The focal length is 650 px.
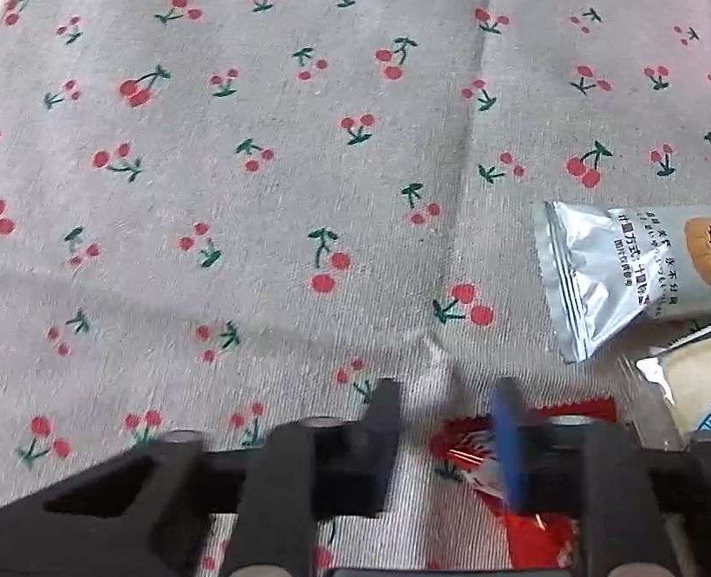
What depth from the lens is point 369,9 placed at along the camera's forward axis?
0.711ft

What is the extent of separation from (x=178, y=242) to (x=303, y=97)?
0.205 ft

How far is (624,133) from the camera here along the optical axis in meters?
0.203

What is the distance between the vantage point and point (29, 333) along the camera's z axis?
0.173m

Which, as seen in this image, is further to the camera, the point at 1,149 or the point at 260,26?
the point at 260,26

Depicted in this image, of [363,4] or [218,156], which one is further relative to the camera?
[363,4]

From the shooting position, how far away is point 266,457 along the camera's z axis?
93 mm

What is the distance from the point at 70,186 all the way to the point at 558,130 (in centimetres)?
16.0

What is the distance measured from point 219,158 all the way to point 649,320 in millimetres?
140

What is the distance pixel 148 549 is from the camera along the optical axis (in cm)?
6.9

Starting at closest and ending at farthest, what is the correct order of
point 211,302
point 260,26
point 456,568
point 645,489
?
1. point 645,489
2. point 456,568
3. point 211,302
4. point 260,26

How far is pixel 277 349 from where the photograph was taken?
17.6 cm

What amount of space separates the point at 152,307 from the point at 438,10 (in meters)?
0.143

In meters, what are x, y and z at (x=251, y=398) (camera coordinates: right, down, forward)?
(-0.028, 0.029, 0.171)

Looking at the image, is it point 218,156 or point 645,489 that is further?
point 218,156

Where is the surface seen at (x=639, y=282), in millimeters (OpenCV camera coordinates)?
(77, -1, 165)

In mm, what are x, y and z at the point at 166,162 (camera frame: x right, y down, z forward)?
(-59, -38, 192)

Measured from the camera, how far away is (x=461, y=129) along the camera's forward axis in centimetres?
20.2

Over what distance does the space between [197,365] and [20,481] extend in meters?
0.063

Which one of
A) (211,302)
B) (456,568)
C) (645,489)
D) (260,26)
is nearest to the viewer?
(645,489)

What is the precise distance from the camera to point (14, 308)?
17.5 cm

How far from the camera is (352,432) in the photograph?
11.0 cm

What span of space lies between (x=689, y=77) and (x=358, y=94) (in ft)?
0.426
